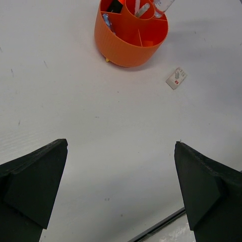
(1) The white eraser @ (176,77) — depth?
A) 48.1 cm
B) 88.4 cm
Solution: A
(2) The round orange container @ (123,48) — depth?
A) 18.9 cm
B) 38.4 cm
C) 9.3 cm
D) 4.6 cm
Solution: B
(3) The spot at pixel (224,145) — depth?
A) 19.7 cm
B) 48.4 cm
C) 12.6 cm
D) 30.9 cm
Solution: B
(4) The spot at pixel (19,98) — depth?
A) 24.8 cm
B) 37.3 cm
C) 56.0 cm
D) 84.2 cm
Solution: B
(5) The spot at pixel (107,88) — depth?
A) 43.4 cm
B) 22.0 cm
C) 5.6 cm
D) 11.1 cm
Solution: A
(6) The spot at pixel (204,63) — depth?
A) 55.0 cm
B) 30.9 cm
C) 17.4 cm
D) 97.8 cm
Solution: A
